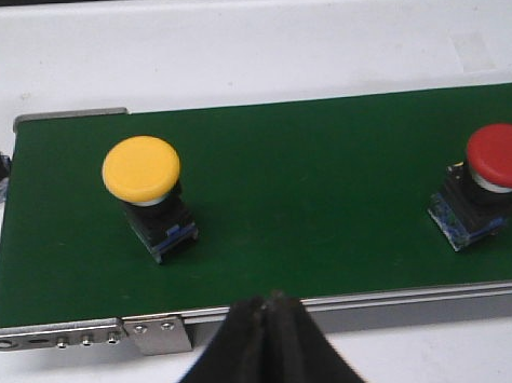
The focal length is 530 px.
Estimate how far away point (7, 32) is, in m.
0.510
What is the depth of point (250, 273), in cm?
31.4
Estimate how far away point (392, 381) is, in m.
0.352
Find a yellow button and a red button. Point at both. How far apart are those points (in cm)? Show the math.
Yellow button: at (140, 168), depth: about 26.4 cm
Red button: at (506, 154), depth: about 27.4 cm
Gap in the image plane: about 18.6 cm
Depth gap = 27.4 - 26.4 = 1.0 cm
Total distance = sqrt(gap in the image plane^2 + depth gap^2) = sqrt(18.6^2 + 1.0^2) = 18.6 cm
